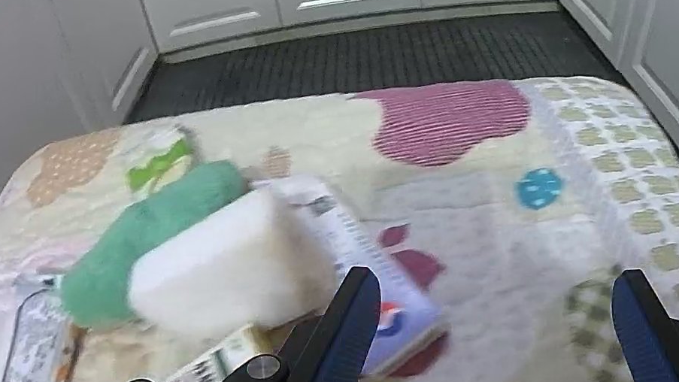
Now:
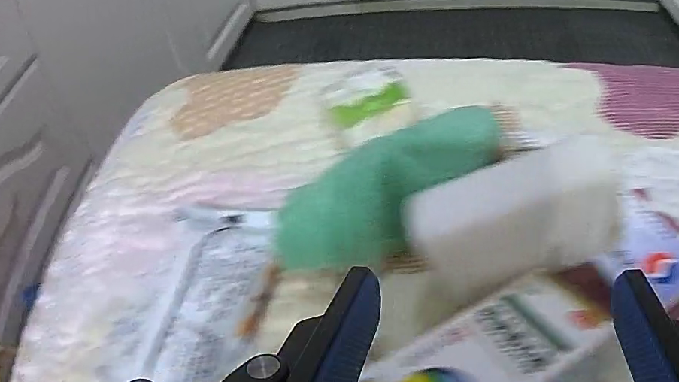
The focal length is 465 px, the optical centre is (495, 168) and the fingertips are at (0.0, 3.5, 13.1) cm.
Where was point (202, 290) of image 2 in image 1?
[25, 345]
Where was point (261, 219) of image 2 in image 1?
[60, 282]
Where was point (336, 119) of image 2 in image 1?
[130, 182]
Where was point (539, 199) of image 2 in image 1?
[210, 262]
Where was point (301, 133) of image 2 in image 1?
[116, 195]
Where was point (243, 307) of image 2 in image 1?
[55, 358]
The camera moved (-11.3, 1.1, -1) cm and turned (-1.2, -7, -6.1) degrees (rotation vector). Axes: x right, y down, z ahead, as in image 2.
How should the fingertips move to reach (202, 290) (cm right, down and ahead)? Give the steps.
Match in image 1: (25, 345)
Lens distortion: too large to triangulate
Depth ≈ 18.3 cm
Right of the camera ≈ -13.9 cm
Down from the camera ≈ 5.8 cm
From the fingertips = (right, down, depth) - fingertips = (-13.9, 5.8, 18.3) - (0.0, 3.5, 13.1) = (-13.9, 2.3, 5.2) cm
Is that point where the fingertips would close? no
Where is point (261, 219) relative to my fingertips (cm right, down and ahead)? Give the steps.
Match in image 1: (60, 282)
Lens distortion: too large to triangulate
Depth ≈ 21.9 cm
Right of the camera ≈ -12.2 cm
Down from the camera ≈ 2.7 cm
From the fingertips = (right, down, depth) - fingertips = (-12.2, 2.7, 21.9) - (0.0, 3.5, 13.1) = (-12.2, -0.8, 8.8) cm
Is that point where the fingertips would close? no
